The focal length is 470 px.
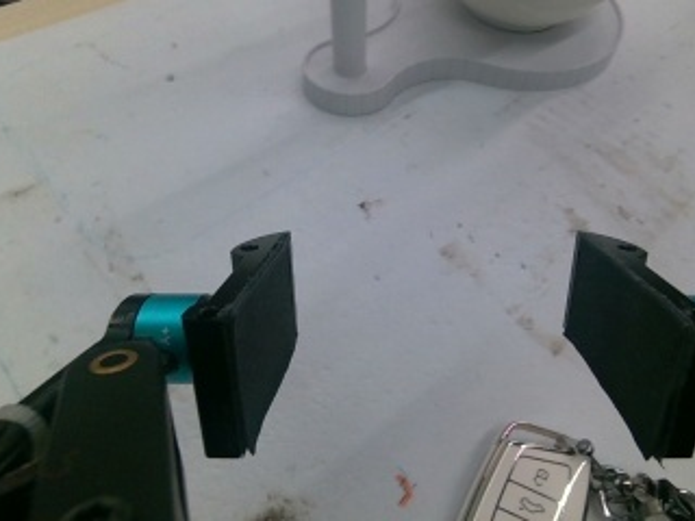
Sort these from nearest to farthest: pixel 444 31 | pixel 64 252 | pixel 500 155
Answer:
pixel 64 252, pixel 500 155, pixel 444 31

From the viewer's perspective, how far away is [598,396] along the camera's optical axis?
0.646ft

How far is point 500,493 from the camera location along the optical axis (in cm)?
16.5

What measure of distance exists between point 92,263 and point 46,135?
9.5 cm

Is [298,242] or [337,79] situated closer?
[298,242]

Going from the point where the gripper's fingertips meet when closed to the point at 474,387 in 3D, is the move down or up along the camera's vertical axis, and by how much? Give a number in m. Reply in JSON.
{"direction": "down", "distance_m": 0.048}

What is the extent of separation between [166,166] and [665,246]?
0.899 feet

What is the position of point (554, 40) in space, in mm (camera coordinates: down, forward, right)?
(-153, 313, 144)

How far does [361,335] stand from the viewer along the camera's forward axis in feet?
0.698

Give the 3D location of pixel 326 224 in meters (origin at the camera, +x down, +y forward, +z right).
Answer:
(-0.018, 0.244, -0.010)

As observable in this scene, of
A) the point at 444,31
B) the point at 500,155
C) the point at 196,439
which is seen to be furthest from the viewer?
the point at 444,31

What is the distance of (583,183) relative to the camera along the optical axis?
261 millimetres

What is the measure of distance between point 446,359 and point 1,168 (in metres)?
0.250

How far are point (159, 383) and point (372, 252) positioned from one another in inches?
6.86

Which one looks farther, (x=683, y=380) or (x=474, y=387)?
(x=474, y=387)

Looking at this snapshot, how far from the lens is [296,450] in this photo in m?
0.188

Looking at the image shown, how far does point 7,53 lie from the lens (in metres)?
0.312

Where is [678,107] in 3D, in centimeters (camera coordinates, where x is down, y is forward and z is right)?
(-10.4, 29.8, 22.5)

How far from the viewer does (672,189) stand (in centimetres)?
26.0

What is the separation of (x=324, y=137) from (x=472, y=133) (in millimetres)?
89

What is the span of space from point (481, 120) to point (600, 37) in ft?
0.403

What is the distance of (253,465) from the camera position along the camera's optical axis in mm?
185

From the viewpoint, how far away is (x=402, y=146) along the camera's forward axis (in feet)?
0.899

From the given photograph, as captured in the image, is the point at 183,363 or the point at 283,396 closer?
the point at 183,363

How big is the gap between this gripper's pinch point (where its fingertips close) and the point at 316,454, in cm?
10.7

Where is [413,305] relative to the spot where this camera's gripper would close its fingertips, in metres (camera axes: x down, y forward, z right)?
(0.013, 0.109, 0.011)

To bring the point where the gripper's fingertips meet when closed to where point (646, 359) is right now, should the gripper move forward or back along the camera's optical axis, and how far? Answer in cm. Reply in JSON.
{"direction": "back", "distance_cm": 3.5}
